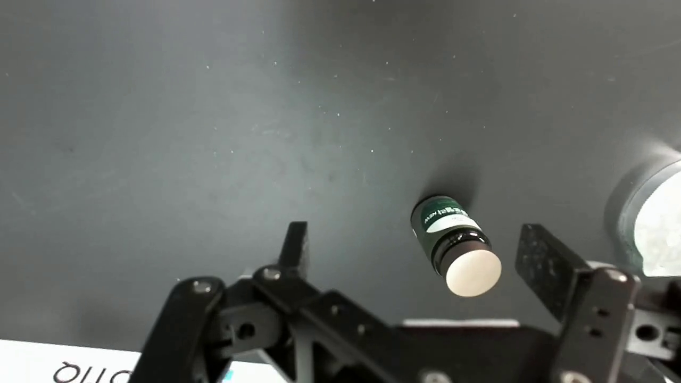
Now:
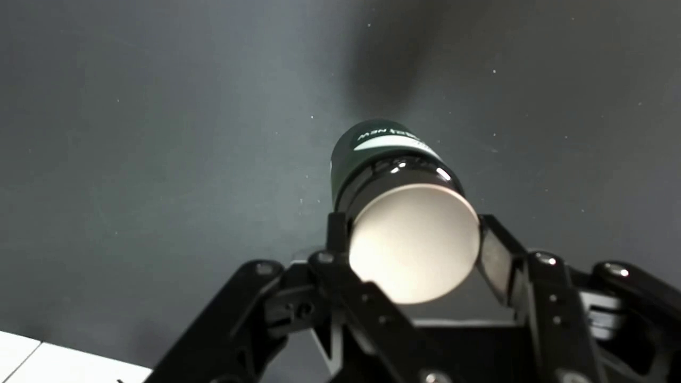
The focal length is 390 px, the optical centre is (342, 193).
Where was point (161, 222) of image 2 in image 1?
[77, 197]
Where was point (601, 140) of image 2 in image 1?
[487, 55]
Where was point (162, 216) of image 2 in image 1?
[76, 191]
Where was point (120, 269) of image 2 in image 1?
[45, 253]
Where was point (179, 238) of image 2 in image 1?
[99, 211]
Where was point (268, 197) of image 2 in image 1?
[180, 156]
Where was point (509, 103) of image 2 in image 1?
[394, 29]
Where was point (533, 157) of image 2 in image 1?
[427, 81]
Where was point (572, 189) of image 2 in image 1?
[470, 108]
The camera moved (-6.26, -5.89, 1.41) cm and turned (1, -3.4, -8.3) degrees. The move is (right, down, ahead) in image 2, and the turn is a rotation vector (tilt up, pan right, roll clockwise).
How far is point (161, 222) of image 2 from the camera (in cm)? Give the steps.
Match in image 1: (77, 197)
Lens distortion: small
With the camera's turn undone = (77, 197) rotated by (-1, 3.4, 8.3) degrees = (111, 168)
Disparity in y = 168 - 222 = -54 px
Pixels from centre = 168 - 193 = -25 px
Depth = (focal length × move down - pixels from centre × move ahead) / disparity = (390 × (-5.89) - (-25) × 1.41) / (-54) = (-2297.1 - (-35.25)) / (-54) = -2261.85 / (-54) = 41.9 cm
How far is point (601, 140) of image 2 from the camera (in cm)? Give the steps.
Match in image 1: (487, 55)
Lens distortion: small
With the camera's turn undone = (487, 55) rotated by (-1, 3.4, 8.3) degrees = (531, 84)
Disparity in x = 531 - 601 = -70 px
Pixels from centre = 531 - 342 = 189 px
Depth = (focal length × move right - pixels from centre × move ahead) / disparity = (390 × (-6.26) - 189 × 1.41) / (-70) = (-2441.4 - 266.49) / (-70) = -2707.89 / (-70) = 38.7 cm
